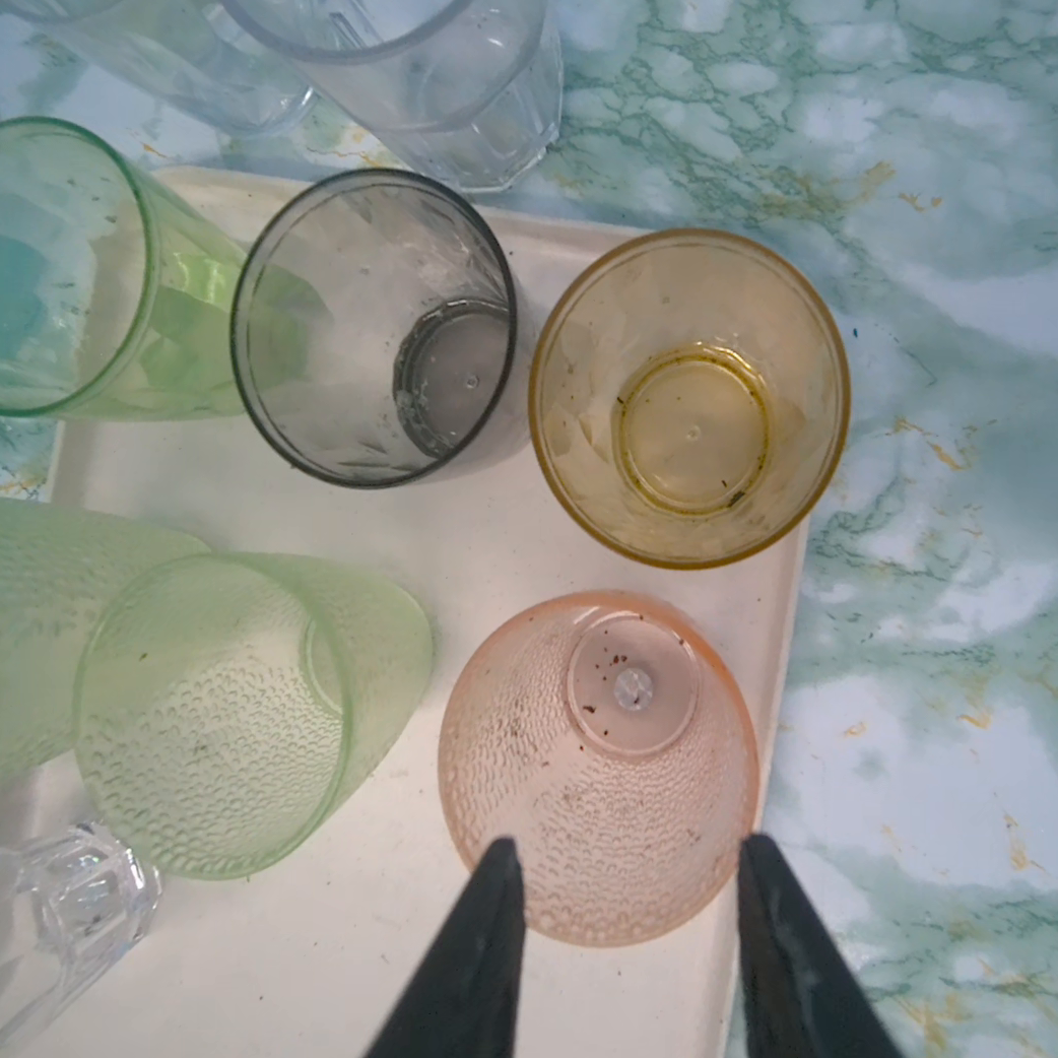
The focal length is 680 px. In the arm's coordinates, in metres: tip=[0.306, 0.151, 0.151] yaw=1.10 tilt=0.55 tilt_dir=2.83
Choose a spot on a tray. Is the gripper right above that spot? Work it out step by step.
Tray: pixel (238, 1015)
Going straight down, the gripper lands at: (659, 676)
Gap right in the picture ≈ -0.153 m
Gap up in the picture ≈ -0.115 m
Picture right, in the arm's axes = (cos(yaw), sin(yaw)) = (cos(1.10), sin(1.10)) = (0.454, 0.891)
Picture up, in the arm's axes = (-sin(yaw), cos(yaw)) = (-0.891, 0.454)
Move = gap right × picture right + gap up × picture up = -0.153 × (0.454, 0.891) + (-0.115) × (-0.891, 0.454) = (0.033, -0.189) m
Target = tip + move = (0.306, 0.151) + (0.033, -0.189) = (0.339, -0.038) m
Distance to move = √(0.033² + (-0.189)²) = 0.192 m
Lined up (within 0.02 m)? 0.192 ≥ 0.02, so no
